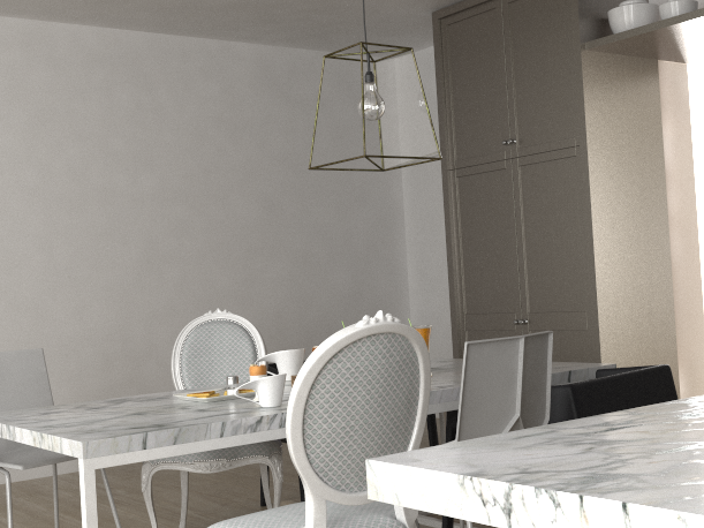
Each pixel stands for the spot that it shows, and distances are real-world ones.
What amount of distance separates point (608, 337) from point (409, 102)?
79.6 inches

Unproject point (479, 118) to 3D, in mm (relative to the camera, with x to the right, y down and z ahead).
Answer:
(682, -776, 5423)

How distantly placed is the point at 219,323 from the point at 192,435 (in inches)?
58.9

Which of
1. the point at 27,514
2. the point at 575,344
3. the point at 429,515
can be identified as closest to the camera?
the point at 429,515

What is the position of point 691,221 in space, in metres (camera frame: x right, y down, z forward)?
(1.79, -0.22, 5.32)

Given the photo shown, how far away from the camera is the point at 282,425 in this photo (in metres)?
2.54

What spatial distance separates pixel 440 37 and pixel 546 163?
3.49ft

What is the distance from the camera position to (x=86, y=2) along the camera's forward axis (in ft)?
16.9

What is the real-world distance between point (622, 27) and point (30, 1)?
287cm

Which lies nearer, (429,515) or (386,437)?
(386,437)

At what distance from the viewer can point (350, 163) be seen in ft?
21.5

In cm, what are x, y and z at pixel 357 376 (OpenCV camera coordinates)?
(1, 23, 207)

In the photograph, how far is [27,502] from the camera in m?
4.66

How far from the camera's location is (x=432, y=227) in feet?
21.5

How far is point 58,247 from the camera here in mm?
5401

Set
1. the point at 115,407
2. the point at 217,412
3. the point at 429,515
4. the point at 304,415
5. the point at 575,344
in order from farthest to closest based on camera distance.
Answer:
the point at 575,344 > the point at 429,515 > the point at 115,407 > the point at 217,412 > the point at 304,415

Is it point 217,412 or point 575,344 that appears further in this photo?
point 575,344

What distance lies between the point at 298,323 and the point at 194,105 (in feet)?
4.74

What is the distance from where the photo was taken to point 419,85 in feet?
10.7

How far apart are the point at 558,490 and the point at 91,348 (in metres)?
4.97

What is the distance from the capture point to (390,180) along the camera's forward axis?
672cm

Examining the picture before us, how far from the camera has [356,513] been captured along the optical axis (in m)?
2.24

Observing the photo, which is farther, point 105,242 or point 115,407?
point 105,242
